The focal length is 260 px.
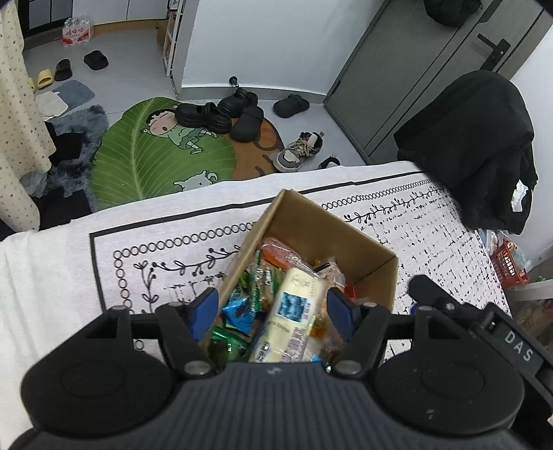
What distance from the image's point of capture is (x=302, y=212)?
0.882 feet

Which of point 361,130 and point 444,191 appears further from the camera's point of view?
point 361,130

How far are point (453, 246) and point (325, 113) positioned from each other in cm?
122.0

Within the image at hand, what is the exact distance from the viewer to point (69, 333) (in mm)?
184

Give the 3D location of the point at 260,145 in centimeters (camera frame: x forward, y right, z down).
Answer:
(105.2, -5.3, -35.9)

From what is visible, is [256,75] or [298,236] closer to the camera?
[298,236]

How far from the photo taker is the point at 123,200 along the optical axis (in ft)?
2.35

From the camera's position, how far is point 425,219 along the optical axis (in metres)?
0.45

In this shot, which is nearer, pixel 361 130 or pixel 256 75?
pixel 256 75

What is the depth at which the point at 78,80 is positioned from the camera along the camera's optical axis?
89.2cm

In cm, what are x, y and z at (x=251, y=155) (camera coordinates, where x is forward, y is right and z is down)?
(100.4, -8.6, -30.2)

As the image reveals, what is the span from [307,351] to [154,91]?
1.26 meters

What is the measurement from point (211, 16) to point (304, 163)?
769mm

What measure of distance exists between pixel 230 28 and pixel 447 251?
1.10m

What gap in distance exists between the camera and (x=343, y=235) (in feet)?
0.88

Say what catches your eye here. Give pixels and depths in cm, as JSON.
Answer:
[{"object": "yellow cake pack", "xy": [294, 318], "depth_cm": 22.2}]

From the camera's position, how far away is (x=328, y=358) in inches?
9.30

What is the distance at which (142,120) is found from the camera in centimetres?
89.8
